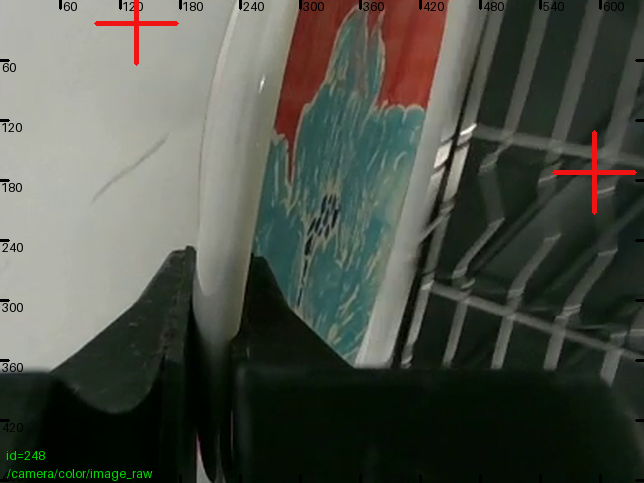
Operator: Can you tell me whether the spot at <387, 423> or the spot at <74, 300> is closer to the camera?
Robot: That's the spot at <387, 423>.
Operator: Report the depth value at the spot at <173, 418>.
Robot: Roughly 2.9 inches from the viewpoint.
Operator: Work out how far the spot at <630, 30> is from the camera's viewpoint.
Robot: Approximately 15.9 inches.
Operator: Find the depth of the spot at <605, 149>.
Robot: 16.7 inches or so.
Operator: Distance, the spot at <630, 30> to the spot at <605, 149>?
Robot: Around 2.9 inches.
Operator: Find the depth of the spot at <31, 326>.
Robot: Estimated at 15.9 inches.
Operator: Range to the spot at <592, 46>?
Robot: That's 16.3 inches.
